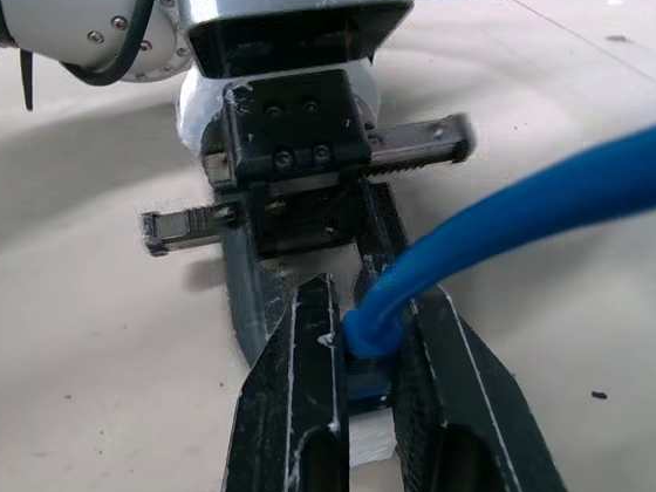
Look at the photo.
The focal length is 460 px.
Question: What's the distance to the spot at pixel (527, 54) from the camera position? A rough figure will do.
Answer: Around 23 cm.

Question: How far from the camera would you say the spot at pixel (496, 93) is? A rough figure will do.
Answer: Around 21 cm.

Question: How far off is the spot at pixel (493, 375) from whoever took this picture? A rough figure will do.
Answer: Around 7 cm.

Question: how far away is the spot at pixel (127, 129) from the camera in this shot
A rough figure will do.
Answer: Around 20 cm.

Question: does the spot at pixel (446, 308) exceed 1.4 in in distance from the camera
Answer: Yes.

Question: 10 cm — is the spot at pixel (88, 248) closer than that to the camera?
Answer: No.

